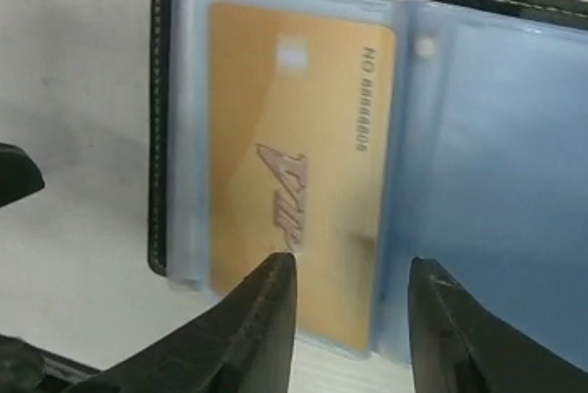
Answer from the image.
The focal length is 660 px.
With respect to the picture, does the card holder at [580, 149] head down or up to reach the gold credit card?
up
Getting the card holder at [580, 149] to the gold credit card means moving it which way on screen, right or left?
left
